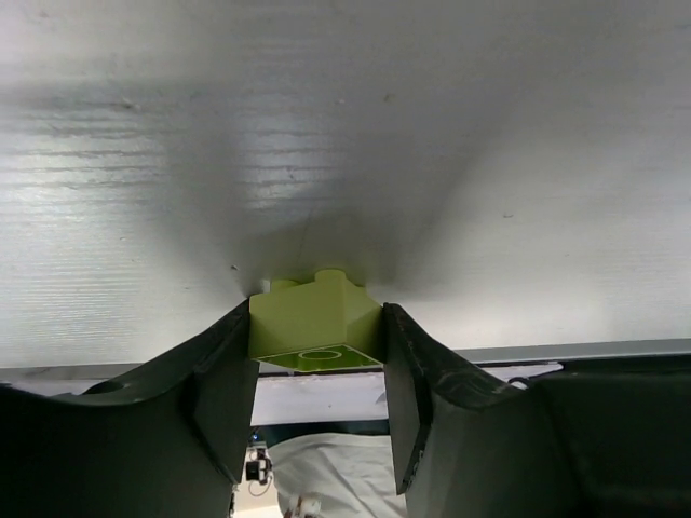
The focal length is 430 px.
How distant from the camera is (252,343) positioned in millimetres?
124

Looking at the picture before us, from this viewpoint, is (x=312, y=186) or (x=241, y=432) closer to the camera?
(x=312, y=186)

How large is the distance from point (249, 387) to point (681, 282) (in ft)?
0.51

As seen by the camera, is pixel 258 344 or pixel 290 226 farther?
pixel 258 344

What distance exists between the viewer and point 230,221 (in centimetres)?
9.3

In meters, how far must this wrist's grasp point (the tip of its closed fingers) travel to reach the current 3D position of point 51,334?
0.12

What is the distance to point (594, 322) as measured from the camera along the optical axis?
199 mm

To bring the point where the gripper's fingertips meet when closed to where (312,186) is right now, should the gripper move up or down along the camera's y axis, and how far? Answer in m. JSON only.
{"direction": "up", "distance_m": 0.032}

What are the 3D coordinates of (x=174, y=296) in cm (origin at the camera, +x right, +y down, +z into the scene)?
(-5.2, 1.1, 13.6)

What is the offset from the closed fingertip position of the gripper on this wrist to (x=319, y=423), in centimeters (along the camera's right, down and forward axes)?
(-3.9, 37.2, 87.6)

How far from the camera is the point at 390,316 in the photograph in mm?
127

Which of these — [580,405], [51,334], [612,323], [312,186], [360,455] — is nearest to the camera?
[580,405]

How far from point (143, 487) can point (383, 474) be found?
101.2 cm

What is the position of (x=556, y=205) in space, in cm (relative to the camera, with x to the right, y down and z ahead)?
(4.9, -1.3, 9.3)

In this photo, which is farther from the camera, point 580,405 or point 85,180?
point 85,180

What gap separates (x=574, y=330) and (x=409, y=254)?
14.9 centimetres

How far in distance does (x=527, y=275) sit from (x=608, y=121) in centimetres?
7.3

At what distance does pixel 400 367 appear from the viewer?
101 mm

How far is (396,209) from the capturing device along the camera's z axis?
9.2 centimetres

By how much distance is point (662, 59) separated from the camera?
5.7 centimetres

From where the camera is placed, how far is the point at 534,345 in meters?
0.25

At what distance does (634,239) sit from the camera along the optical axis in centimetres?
11.2

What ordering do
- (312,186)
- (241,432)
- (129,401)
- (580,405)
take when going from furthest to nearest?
(241,432)
(312,186)
(129,401)
(580,405)

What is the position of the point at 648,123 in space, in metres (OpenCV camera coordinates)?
(0.051, -0.023, 0.069)

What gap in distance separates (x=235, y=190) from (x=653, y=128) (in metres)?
0.07

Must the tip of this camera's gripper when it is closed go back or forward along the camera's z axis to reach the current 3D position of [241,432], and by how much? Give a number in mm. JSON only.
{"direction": "back", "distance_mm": 34}

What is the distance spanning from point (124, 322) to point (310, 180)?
11.8cm
